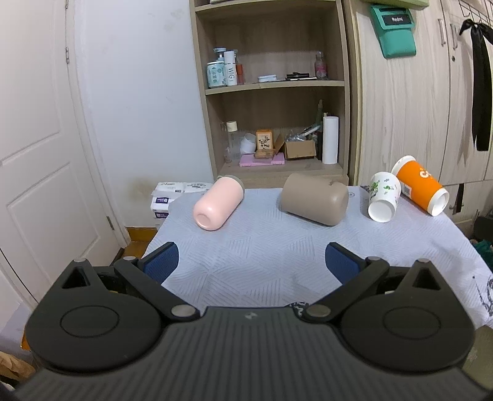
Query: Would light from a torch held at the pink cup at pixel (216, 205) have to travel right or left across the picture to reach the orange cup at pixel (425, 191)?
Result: right
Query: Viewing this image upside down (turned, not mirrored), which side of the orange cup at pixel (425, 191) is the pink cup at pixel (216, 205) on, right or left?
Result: right
